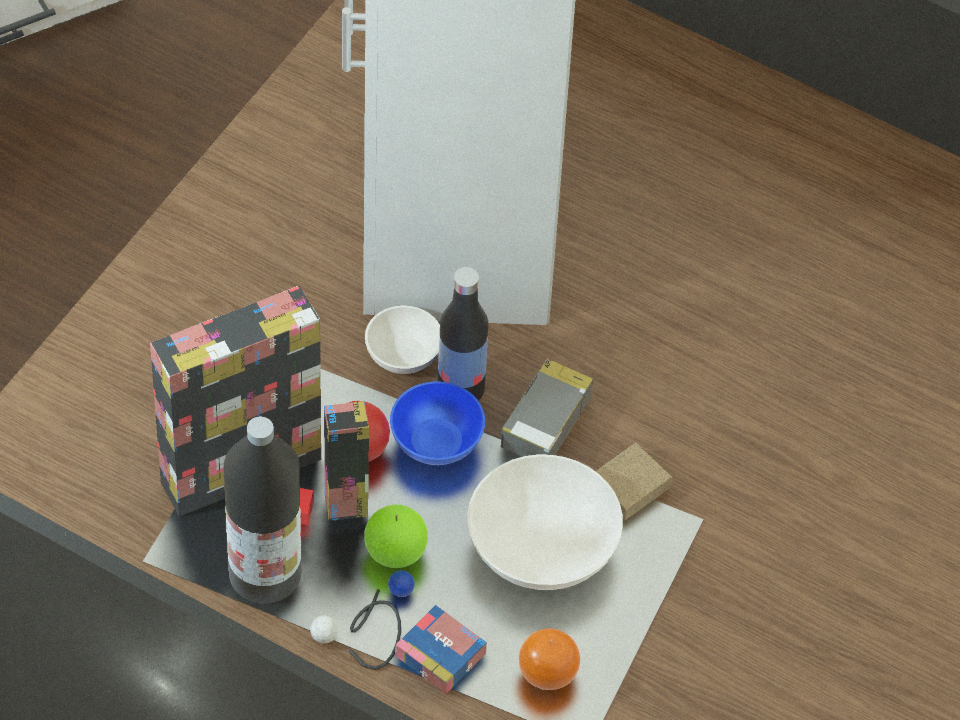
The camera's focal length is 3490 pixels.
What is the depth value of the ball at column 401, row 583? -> 420 cm
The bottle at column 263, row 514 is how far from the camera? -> 405 cm
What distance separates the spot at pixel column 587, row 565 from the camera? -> 424 cm
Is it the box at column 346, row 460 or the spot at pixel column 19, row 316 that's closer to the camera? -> The box at column 346, row 460
